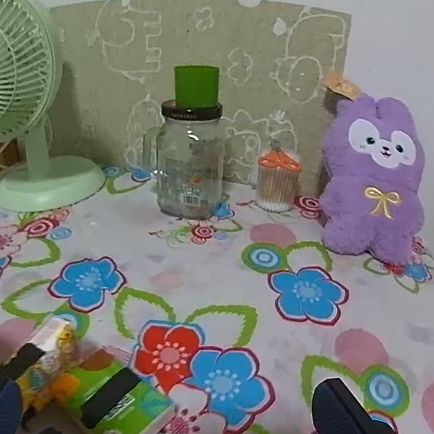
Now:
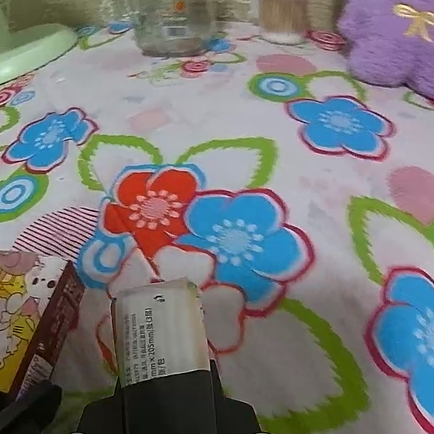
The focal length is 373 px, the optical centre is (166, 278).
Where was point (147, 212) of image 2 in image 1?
[164, 357]
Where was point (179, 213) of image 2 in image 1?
[186, 361]
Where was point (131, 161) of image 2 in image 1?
[153, 316]
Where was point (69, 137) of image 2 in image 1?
[104, 287]
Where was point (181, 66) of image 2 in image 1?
[192, 229]
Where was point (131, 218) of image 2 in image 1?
[153, 361]
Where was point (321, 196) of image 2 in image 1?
[284, 353]
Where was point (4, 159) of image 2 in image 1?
[50, 291]
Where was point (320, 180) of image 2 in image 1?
[285, 342]
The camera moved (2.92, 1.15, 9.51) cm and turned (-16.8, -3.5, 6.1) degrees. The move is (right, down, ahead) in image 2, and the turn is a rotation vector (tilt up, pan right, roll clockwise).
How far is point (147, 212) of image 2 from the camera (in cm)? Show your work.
Same point in image 1: (164, 357)
Lens distortion: small
Corrected for the turn = (164, 357) rotated by (16.8, 3.5, -6.1) degrees = (189, 245)
Disparity in x = 189 - 147 = 42 px
Pixels from centre = 189 - 166 = 23 px
Depth = (focal length × move right - pixels from centre × move ahead) / disparity = (373 × 2.92 - 23 × 9.51) / 42 = (1089.16 - 218.73) / 42 = 870.43 / 42 = 20.7 cm
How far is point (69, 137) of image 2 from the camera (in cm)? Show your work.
Same point in image 1: (104, 287)
Lens distortion: too large to triangulate
Depth by eye ≈ 25.8 cm
